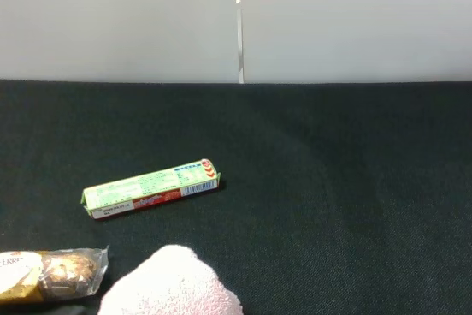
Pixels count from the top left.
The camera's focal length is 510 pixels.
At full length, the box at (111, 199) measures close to 13.3 centimeters.
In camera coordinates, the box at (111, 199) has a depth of 50.0 centimeters.
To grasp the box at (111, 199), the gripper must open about 3.2 centimeters.
